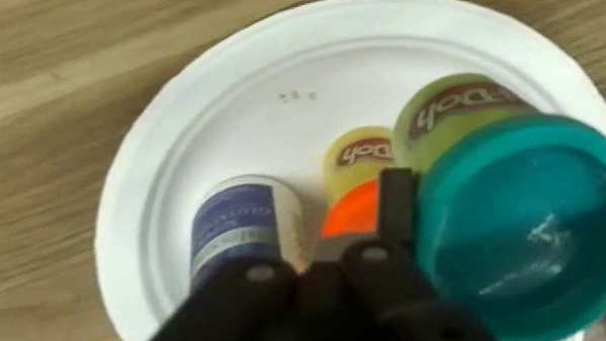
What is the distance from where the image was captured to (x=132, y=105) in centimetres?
28.5

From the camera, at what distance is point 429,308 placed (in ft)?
0.34

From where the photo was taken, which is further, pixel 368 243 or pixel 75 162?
pixel 75 162

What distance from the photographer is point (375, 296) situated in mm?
113

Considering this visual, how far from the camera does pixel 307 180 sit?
12.16 inches

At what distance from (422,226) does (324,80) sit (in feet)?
0.47

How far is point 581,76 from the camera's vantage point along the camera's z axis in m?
0.27

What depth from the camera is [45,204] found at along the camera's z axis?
30.4 cm

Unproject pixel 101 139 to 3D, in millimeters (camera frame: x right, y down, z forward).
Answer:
(-75, -12, 291)

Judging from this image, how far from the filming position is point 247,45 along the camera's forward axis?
10.06 inches

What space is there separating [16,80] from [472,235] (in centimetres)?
18.8

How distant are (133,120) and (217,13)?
0.05 metres

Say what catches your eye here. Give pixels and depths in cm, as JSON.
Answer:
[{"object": "teal lid", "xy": [531, 240], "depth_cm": 15.6}]

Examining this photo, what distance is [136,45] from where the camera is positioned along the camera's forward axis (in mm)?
272

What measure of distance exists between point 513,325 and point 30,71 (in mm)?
196

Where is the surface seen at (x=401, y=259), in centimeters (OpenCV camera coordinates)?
(1.6, 1.5, 12.4)

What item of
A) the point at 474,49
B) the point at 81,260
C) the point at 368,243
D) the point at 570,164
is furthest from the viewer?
the point at 81,260

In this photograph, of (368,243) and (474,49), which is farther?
(474,49)
